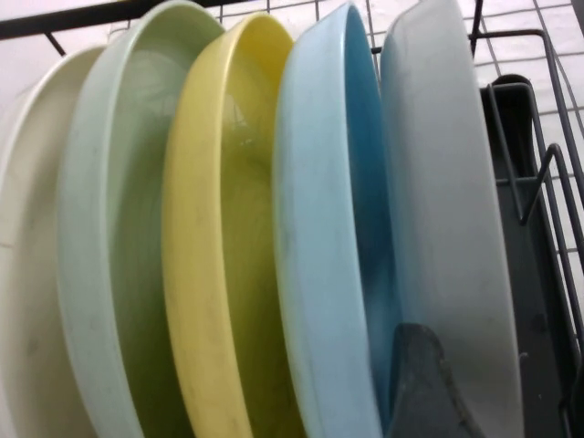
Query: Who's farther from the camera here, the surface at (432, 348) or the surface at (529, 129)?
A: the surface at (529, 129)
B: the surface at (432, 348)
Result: A
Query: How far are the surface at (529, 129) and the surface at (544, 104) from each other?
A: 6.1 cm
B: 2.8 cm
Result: B
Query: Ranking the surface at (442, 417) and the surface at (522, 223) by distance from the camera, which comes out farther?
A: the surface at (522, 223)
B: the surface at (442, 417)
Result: A
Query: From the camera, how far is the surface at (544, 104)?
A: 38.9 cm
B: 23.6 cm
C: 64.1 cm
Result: A
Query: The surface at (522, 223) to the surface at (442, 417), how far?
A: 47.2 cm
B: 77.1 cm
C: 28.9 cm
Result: C
